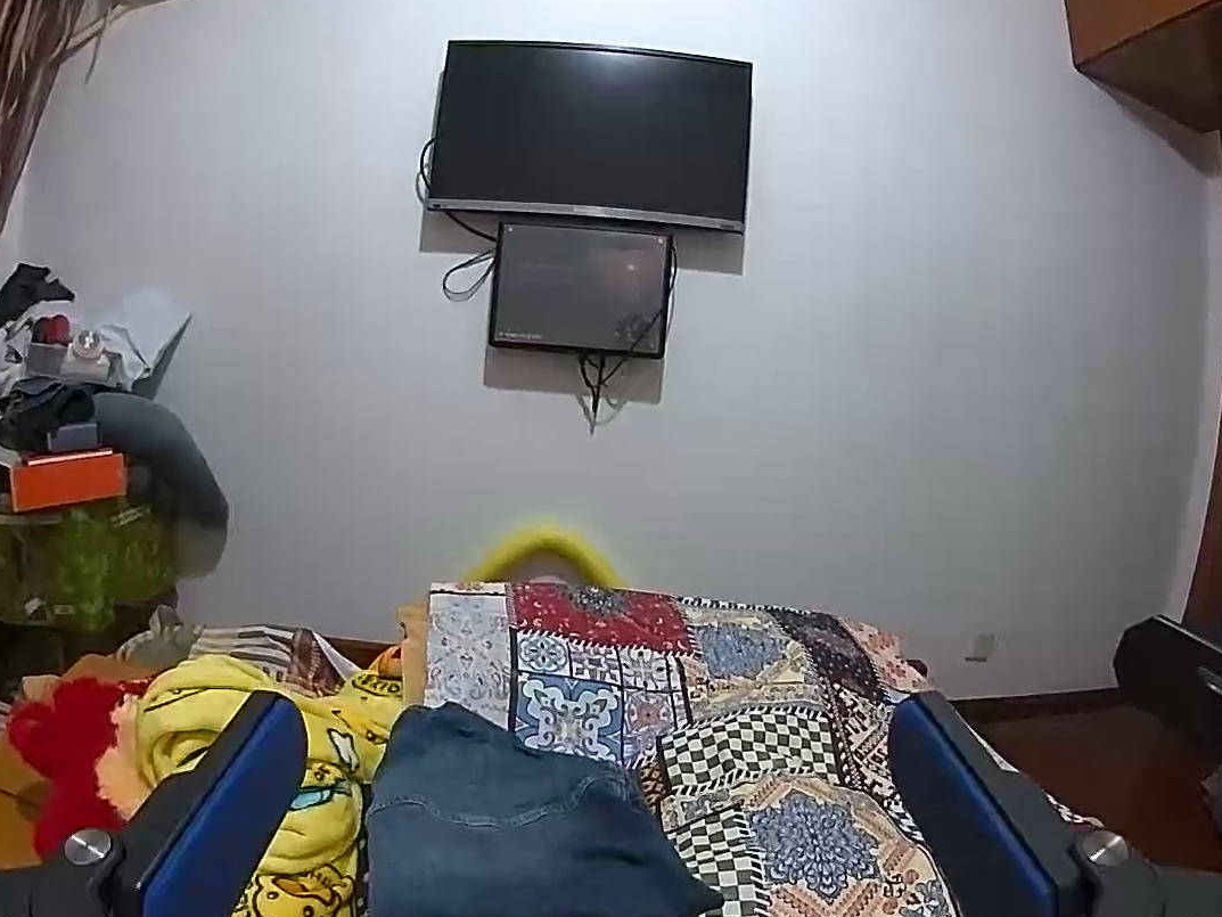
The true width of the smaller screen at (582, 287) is 0.39 m.
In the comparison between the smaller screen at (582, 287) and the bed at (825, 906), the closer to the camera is the bed.
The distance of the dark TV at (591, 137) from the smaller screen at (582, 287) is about 0.35 m.
